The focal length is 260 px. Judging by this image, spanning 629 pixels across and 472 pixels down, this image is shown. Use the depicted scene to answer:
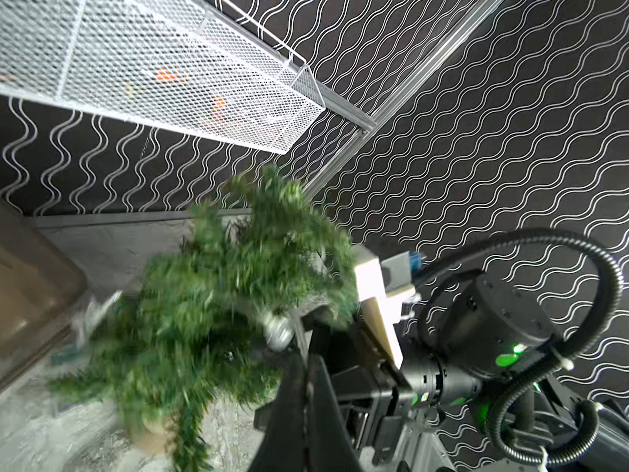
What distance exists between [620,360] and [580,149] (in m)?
0.430

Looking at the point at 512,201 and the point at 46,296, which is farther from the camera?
the point at 512,201

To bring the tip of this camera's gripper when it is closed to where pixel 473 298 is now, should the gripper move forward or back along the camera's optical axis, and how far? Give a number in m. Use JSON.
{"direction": "forward", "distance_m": 0.115}

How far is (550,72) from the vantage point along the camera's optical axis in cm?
60.9

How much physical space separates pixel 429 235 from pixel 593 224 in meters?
0.337

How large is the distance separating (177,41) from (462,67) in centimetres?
77.0

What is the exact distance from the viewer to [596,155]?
575 millimetres

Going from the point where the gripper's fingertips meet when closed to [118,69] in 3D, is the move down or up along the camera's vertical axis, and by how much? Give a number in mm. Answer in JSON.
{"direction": "up", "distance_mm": 175}

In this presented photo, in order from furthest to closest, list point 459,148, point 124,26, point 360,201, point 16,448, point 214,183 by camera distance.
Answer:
point 360,201, point 459,148, point 214,183, point 16,448, point 124,26

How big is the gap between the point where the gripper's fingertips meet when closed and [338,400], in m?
0.114

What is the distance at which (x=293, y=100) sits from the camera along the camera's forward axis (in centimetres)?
36.0

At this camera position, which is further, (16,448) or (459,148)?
(459,148)

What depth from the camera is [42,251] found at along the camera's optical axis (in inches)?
8.89

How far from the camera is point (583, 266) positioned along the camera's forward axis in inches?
23.86

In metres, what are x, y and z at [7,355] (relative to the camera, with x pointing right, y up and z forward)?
(-0.234, -0.085, 0.200)

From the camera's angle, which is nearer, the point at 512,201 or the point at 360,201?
the point at 512,201

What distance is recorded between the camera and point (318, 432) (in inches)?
2.51

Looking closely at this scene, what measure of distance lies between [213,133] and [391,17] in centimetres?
48.1

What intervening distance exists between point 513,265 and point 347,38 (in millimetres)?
640

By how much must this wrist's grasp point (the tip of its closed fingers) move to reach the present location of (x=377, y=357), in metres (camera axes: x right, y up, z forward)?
(0.051, -0.043, 0.116)

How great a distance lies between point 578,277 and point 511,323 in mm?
614

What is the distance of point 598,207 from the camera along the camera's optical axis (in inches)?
22.86

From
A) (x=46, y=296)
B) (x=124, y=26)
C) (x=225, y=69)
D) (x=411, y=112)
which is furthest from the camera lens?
(x=411, y=112)

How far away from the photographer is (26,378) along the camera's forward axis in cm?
32.5

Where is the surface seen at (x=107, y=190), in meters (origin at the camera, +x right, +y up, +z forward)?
(-0.389, 0.080, 0.483)

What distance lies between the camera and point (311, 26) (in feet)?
1.500

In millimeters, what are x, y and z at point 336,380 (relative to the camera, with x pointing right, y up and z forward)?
(16, -100, 201)
